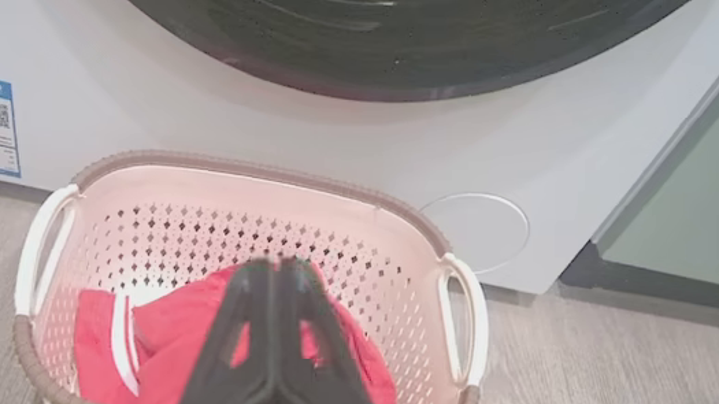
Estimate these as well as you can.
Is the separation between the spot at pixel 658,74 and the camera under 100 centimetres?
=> Yes
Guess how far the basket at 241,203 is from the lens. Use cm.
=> Roughly 57.2 centimetres
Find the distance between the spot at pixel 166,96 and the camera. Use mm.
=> Roughly 558 millimetres
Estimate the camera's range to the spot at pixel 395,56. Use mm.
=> Roughly 481 millimetres
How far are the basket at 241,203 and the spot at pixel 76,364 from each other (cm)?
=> Roughly 19.1 centimetres
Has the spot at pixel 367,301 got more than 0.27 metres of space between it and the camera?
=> Yes
